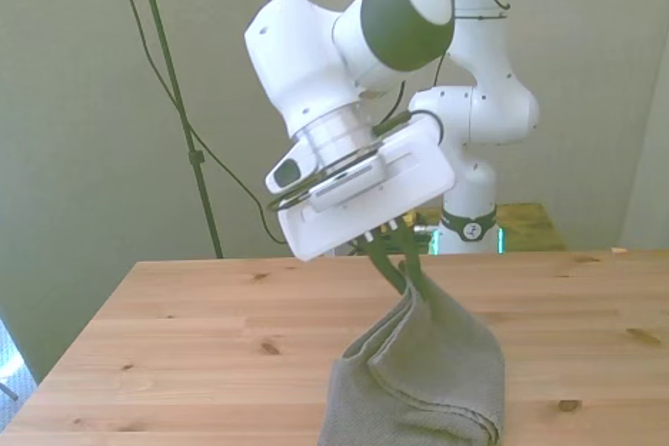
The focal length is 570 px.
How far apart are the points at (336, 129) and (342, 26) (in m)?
0.115
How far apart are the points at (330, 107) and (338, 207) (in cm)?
10.5
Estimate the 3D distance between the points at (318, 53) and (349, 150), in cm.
10.0
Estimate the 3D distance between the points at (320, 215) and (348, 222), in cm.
3.1
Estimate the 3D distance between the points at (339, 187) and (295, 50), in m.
0.143
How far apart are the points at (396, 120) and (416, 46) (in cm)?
7.7
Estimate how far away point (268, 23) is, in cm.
55.9
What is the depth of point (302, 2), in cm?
57.4
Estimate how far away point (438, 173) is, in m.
0.599
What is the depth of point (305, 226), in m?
0.633
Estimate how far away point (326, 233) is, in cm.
63.1
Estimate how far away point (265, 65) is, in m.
0.572
